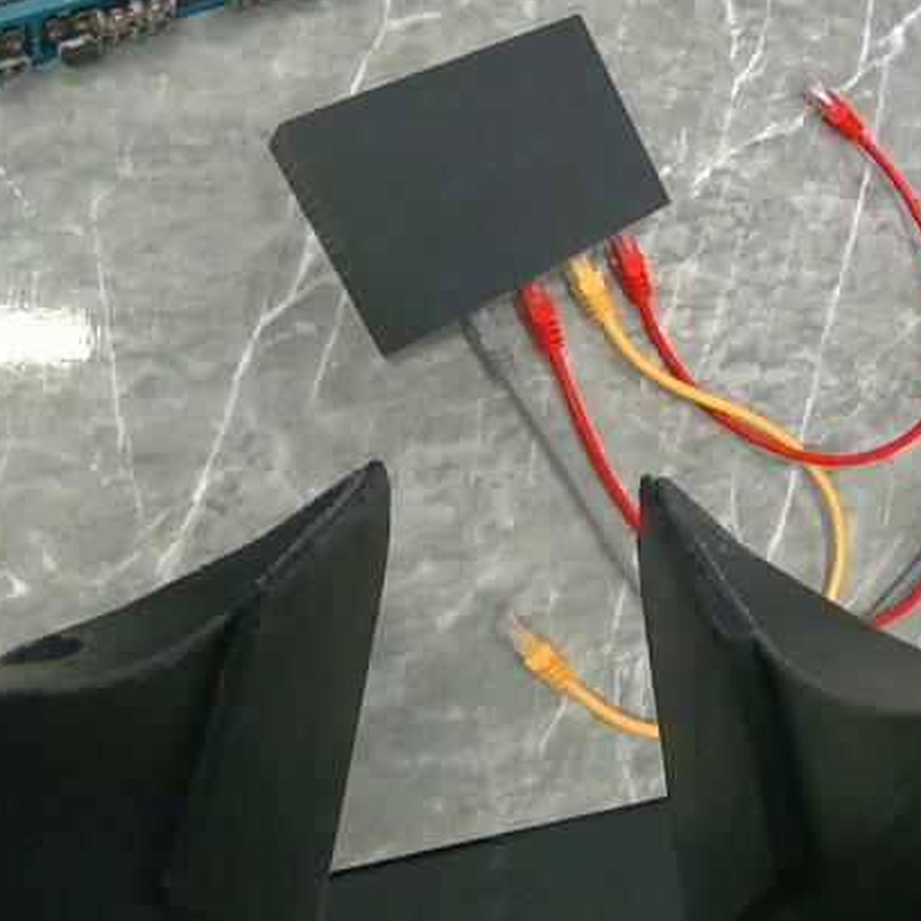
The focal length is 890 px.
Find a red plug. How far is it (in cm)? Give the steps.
Location: (627, 265)
Endpoints: (614, 236), (648, 303)
Apparent size = √((648 - 614)² + (303 - 236)²) = 75 px
Real size ≈ 3.7 cm
Depth = focal length × real size / apparent size = 890 × 3.7 / 75 = 43.9 cm
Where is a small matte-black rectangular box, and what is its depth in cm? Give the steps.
Location: (462, 177)
Endpoints: (421, 73), (524, 279)
Apparent size = √((524 - 421)² + (279 - 73)²) = 230 px
Real size ≈ 9.7 cm
Depth = focal length × real size / apparent size = 890 × 9.7 / 230 = 37.5 cm
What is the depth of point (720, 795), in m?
0.083
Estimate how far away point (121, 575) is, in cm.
32.1
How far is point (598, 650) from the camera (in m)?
0.413
